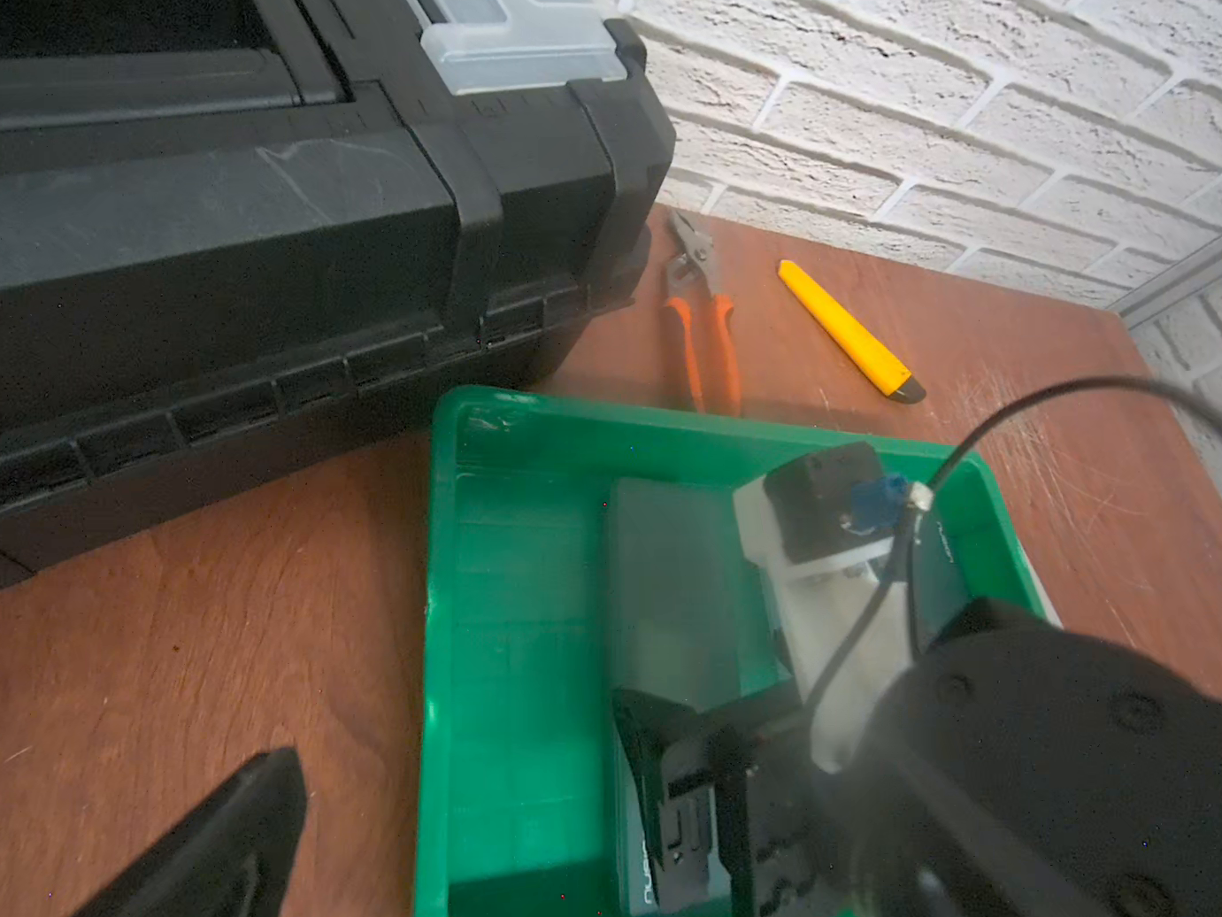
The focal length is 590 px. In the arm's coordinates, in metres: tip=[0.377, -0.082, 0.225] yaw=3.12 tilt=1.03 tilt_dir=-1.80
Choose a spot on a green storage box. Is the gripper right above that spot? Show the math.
Green storage box: at (528, 455)
Spot straight below the gripper: (447, 785)
Gap right in the picture ≈ 0.032 m
Gap up in the picture ≈ 0.152 m
Picture right, in the arm's axes = (cos(yaw), sin(yaw)) = (cos(3.12), sin(3.12)) = (-1.000, 0.022)
Picture up, in the arm's axes = (-sin(yaw), cos(yaw)) = (-0.022, -1.000)
Move = gap right × picture right + gap up × picture up = 0.032 × (-1.000, 0.022) + 0.152 × (-0.022, -1.000) = (-0.035, -0.151) m
Target = tip + move = (0.377, -0.082) + (-0.035, -0.151) = (0.342, -0.233) m
Distance to move = √((-0.035)² + (-0.151)²) = 0.155 m
Lined up (within 0.02 m)? 0.155 ≥ 0.02, so no
